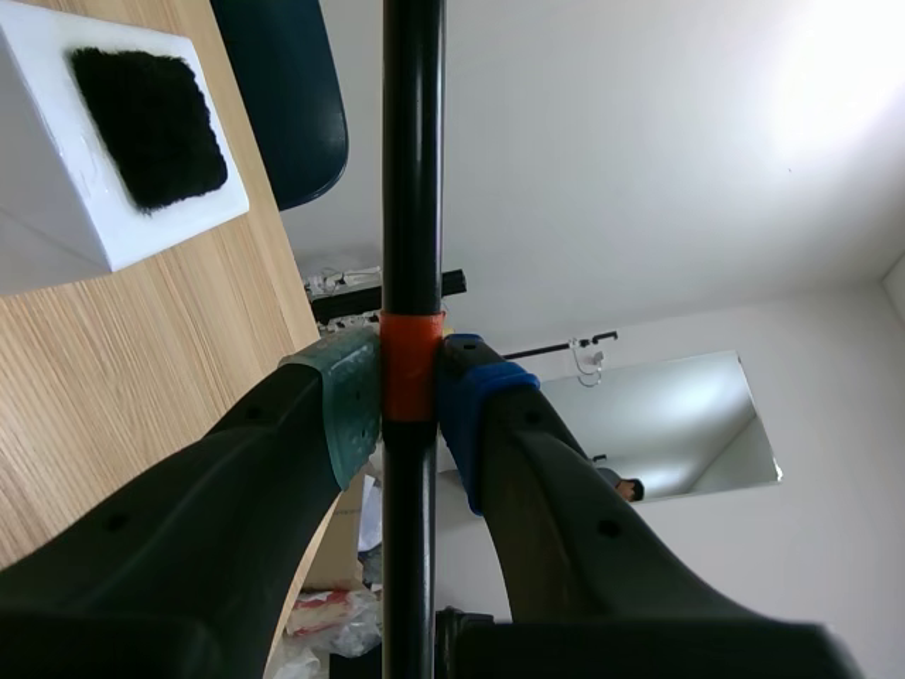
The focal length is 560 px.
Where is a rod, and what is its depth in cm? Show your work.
Position in the image: (413, 170)
Endpoints: (380, 339), (440, 339)
Apparent size = 440 - 380 = 60 px
Actual size: about 1.3 cm
Distance = focal length * actual size / apparent size = 560 * 1.3 / 60 = 12.1 cm
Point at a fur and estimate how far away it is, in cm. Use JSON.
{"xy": [149, 122], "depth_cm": 26.4}
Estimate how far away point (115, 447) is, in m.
0.325
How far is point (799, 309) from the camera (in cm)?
260.4
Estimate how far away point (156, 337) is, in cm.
37.9
